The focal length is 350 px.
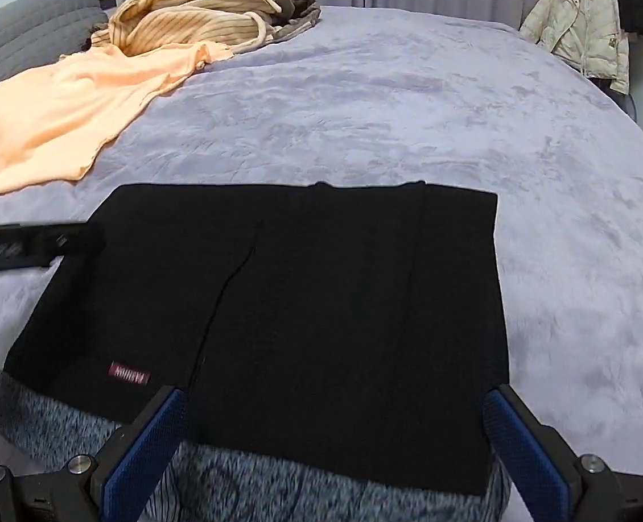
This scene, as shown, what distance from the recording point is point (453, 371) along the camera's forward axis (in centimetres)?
11.7

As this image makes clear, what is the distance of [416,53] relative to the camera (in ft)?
1.957

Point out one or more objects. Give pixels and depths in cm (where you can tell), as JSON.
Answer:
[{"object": "grey marled lining band", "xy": [285, 515]}, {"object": "small red label", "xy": [127, 375], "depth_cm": 12.7}, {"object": "cream jacket", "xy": [582, 26]}, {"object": "lilac bed cover", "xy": [600, 270], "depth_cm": 20.0}]

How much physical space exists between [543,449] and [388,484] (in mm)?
50

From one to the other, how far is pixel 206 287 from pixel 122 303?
0.047m

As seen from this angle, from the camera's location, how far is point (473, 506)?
0.079 m

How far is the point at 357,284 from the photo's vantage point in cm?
14.8

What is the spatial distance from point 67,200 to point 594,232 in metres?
0.542

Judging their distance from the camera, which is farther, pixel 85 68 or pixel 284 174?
pixel 85 68

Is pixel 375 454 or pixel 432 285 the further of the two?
pixel 432 285

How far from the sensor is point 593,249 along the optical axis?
217 mm

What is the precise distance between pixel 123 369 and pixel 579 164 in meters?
0.436

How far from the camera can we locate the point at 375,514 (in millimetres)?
85

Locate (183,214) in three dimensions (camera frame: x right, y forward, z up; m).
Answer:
(-0.083, 0.197, 0.029)

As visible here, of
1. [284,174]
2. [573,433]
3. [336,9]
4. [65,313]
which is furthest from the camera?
[336,9]

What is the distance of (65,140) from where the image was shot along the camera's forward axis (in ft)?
1.466

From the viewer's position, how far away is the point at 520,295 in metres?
0.192

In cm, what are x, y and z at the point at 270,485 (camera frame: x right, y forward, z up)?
(-1.8, 9.9, -7.5)
